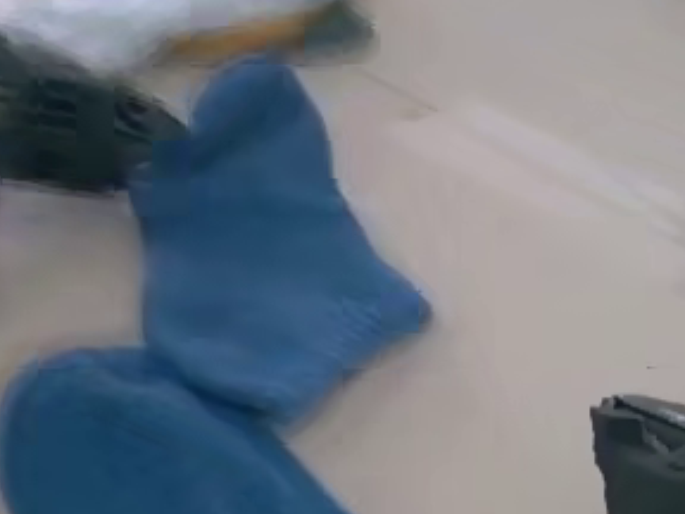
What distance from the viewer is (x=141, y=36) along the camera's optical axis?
1.409 ft

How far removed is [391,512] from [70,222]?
0.540ft

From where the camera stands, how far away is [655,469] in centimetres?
9.3

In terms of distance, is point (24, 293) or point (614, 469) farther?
point (24, 293)

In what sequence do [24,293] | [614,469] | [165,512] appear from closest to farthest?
[614,469]
[165,512]
[24,293]

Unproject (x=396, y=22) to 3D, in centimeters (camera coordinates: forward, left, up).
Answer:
(50.3, -2.6, 12.0)

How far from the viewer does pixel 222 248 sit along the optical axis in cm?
32.5

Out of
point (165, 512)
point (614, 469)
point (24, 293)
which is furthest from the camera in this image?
point (24, 293)

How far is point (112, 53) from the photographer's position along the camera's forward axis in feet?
1.39

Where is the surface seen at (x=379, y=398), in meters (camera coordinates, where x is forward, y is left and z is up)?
(0.282, -0.011, -0.042)

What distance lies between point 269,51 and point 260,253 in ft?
0.55

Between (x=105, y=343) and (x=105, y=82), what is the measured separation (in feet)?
0.33

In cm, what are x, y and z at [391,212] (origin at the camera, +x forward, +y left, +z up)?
(36.3, -1.7, 1.6)

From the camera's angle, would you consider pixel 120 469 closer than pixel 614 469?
No

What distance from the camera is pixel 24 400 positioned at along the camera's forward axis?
25.8 centimetres

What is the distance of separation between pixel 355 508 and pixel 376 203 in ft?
0.49

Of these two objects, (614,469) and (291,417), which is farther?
(291,417)

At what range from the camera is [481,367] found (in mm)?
300

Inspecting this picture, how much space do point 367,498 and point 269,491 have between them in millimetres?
30

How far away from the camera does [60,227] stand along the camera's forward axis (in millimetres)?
333

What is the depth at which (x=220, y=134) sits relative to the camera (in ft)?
1.17

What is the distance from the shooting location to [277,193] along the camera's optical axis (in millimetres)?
345
